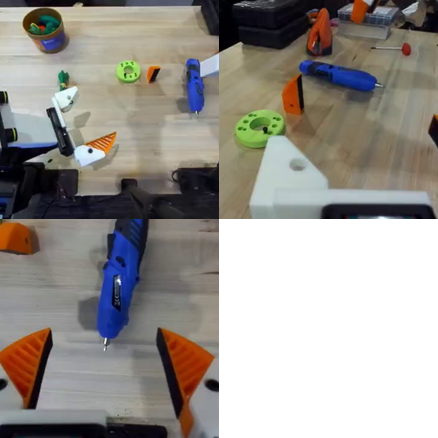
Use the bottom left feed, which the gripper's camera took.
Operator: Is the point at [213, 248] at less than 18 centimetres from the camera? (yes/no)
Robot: No.
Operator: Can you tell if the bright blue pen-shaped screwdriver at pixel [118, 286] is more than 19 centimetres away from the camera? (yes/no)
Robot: Yes.
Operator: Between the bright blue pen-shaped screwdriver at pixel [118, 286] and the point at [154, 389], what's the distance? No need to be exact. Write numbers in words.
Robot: Twenty centimetres.
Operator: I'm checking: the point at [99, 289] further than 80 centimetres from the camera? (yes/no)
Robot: No.
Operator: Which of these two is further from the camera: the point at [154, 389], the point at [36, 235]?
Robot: The point at [154, 389].
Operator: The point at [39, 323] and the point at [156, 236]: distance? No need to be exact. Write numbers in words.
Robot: Twenty-three centimetres.
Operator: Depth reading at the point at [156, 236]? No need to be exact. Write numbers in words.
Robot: Thirty-three centimetres.
